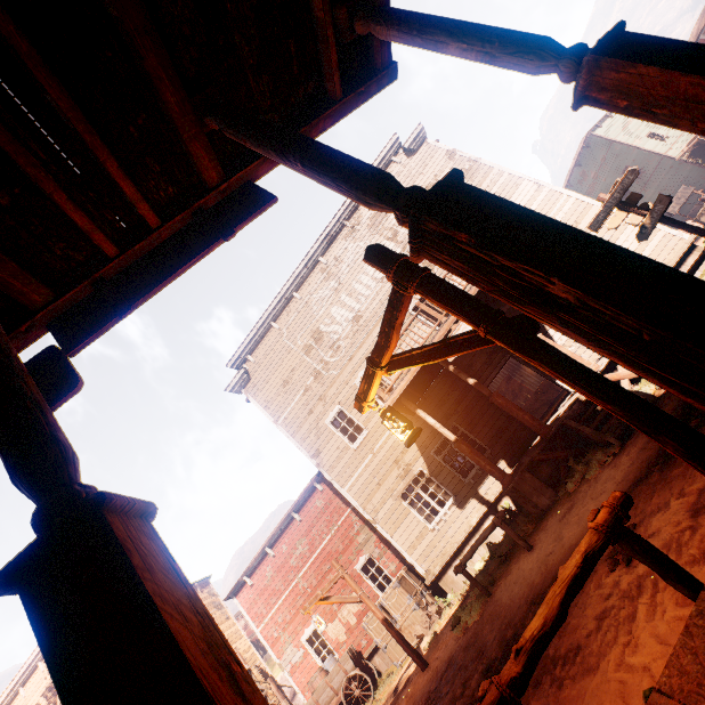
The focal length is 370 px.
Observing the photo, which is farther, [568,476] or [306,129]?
[568,476]

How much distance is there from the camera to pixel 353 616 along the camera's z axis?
15494mm

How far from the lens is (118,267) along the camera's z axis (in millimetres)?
2808

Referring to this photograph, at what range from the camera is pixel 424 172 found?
15862 millimetres

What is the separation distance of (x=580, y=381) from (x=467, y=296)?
35.3 inches

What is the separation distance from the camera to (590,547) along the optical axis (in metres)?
2.70

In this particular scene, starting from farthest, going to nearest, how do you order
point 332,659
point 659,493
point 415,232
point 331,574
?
point 331,574, point 332,659, point 659,493, point 415,232

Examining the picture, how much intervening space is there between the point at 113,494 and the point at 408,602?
14.7 m

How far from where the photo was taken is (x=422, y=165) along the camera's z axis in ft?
52.5

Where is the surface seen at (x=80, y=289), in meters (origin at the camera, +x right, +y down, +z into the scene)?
(-2.01, -0.47, 2.69)

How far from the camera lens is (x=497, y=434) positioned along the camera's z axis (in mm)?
12460

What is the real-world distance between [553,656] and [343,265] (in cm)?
1443

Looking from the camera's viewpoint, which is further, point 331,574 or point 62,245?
point 331,574

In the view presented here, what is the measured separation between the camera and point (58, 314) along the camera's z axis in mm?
2685

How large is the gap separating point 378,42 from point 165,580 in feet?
14.5

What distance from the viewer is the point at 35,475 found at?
1.34 meters

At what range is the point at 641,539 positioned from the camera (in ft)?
9.15

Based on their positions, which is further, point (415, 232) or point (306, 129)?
point (306, 129)

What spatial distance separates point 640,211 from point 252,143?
394 inches

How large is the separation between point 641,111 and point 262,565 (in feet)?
66.0

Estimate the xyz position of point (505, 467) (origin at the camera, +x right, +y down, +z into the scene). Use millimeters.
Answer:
(5105, 3802, 12151)

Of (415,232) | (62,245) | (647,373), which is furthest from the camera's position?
(62,245)

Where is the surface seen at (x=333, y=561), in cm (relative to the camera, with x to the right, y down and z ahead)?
(-54, 603, 1055)
